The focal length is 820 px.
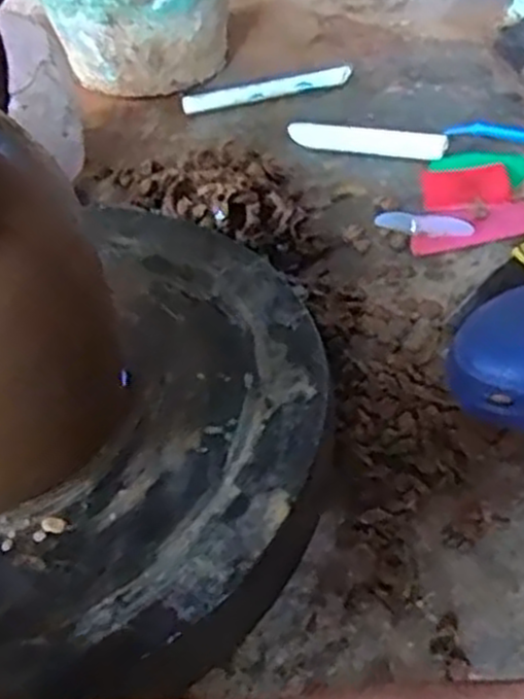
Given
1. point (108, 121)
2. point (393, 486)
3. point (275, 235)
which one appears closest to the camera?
point (393, 486)

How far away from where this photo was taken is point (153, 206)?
68.0 centimetres

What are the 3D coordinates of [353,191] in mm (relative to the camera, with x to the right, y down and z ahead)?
(79, -134, 701)

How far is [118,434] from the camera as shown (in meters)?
0.41

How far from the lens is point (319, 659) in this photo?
0.41 meters

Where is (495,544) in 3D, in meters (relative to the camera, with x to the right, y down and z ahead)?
(0.131, 0.109, 0.448)

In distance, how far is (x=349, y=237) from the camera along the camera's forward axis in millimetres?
658

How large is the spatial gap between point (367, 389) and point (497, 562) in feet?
0.46

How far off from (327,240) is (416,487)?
0.817 ft

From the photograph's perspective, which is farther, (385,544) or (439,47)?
(439,47)

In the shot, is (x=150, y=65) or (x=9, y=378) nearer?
(x=9, y=378)

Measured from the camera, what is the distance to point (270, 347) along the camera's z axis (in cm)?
44.3

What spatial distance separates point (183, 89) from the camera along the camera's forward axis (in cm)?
86.0

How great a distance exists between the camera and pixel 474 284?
0.61 m

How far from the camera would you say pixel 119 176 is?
0.75m

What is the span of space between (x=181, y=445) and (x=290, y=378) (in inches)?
2.64

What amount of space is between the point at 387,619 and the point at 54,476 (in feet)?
0.61

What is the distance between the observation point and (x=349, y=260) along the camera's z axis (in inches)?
25.22

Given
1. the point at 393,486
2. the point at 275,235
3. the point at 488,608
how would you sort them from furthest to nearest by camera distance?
the point at 275,235
the point at 393,486
the point at 488,608

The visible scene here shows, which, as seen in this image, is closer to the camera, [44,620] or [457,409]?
[44,620]

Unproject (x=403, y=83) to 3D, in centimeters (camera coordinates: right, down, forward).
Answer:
(14.6, -27.4, 84.6)

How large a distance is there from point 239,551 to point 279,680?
0.314ft
